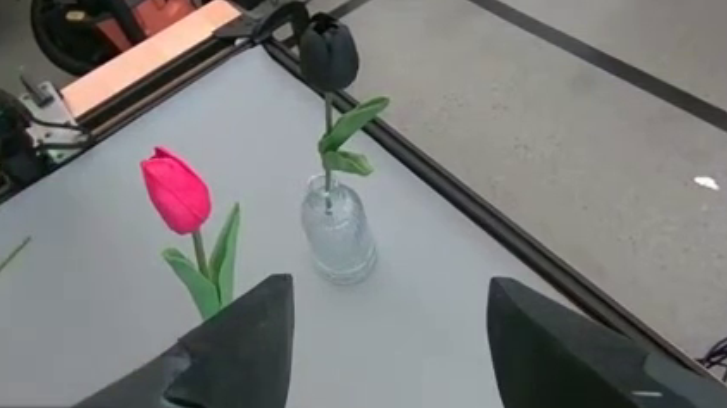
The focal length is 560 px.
Q1. Would tapping the narrower leaf at [223, 259] from the left move it closer to the middle of the image?
A1. Yes.

Q2. Which side of the narrower leaf at [223, 259], right or left in the camera view, faces away from the long leaf at [352, 121]?
A2. Left.

